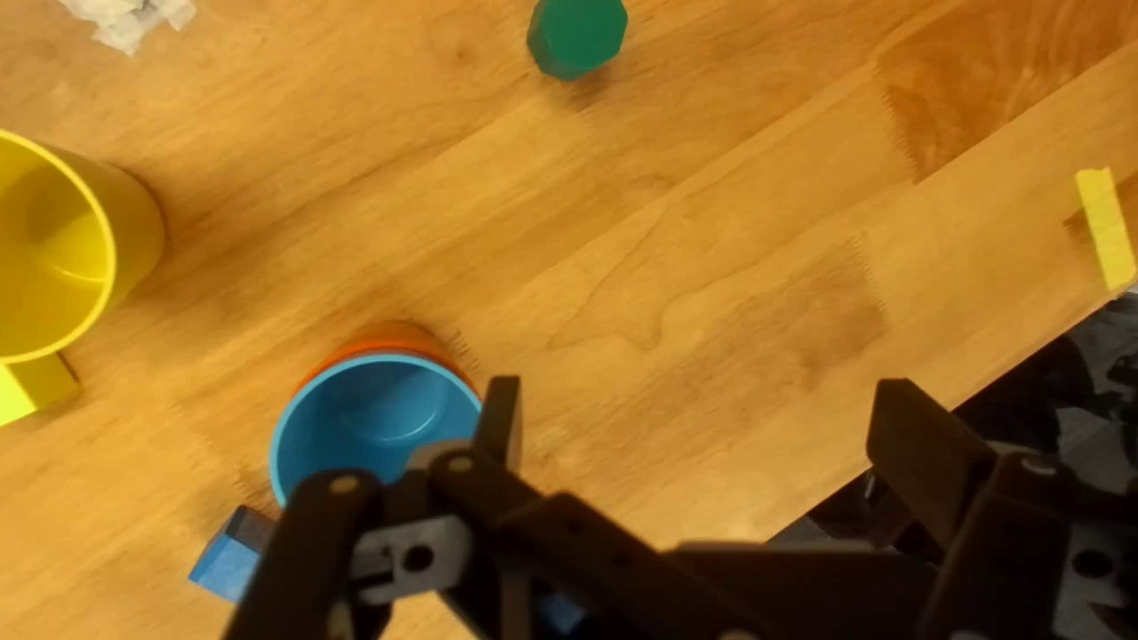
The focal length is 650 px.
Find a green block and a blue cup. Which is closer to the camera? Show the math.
Green block: pixel (574, 38), depth ≈ 28.0 cm
Blue cup: pixel (385, 403), depth ≈ 32.5 cm
Compare the depths: 28.0 < 32.5
Closer: green block
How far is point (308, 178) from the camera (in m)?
0.303
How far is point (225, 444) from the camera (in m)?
0.323
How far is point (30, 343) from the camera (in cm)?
22.8
